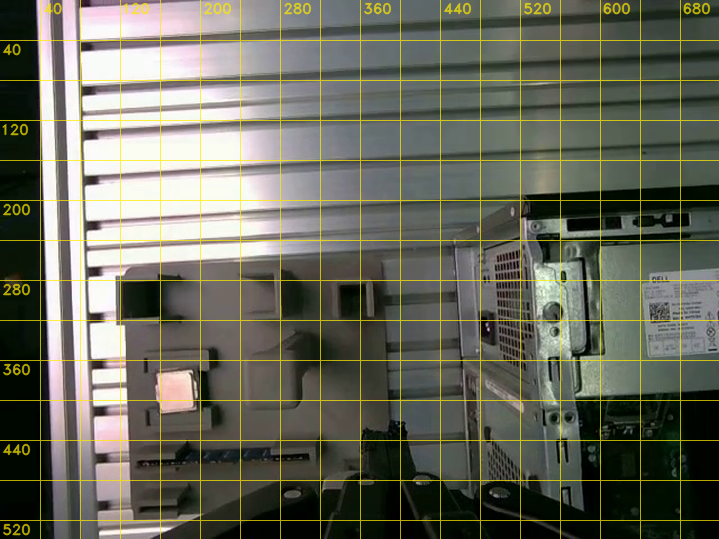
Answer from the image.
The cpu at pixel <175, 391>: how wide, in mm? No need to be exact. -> about 35 millimetres
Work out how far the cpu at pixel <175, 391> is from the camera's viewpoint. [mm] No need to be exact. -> about 358 millimetres
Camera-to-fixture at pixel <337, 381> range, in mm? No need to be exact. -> about 373 millimetres
